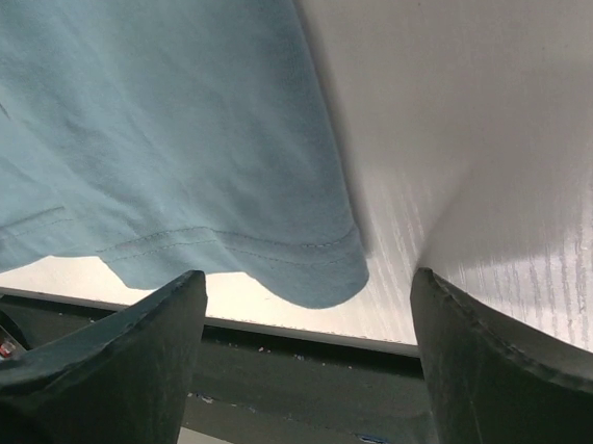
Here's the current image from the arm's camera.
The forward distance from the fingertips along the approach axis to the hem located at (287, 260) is 6 millimetres.
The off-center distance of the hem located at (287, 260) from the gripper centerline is 6 millimetres left.
